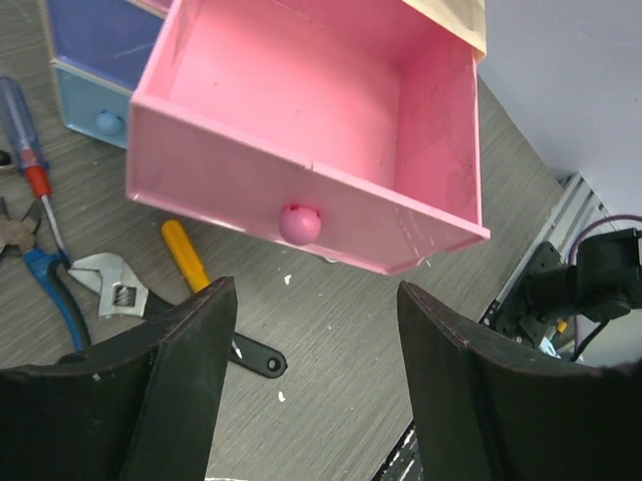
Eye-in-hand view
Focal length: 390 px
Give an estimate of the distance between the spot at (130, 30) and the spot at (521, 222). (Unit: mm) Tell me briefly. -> Best guess: 547 mm.
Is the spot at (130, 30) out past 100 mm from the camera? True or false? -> True.
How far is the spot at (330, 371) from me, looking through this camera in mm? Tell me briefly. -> It's 373 mm away.
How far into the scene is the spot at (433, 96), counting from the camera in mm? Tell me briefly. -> It's 237 mm away.
